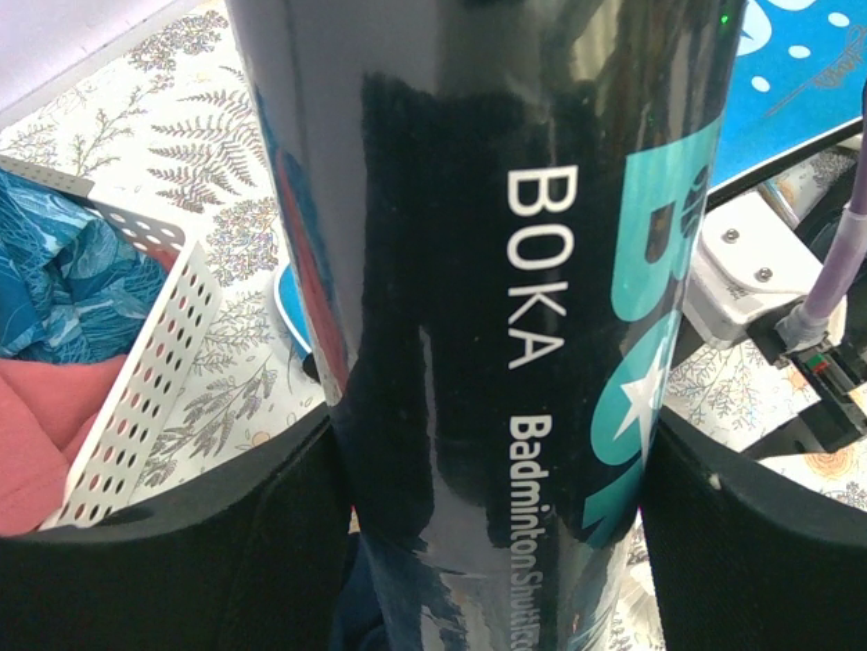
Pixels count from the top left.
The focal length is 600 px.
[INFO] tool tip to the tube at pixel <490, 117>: 96 mm.
